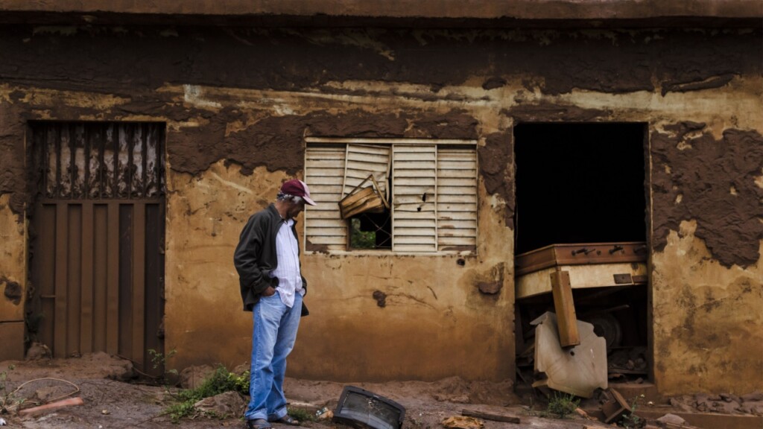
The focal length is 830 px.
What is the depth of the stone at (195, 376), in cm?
750.8
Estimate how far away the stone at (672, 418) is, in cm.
743.8
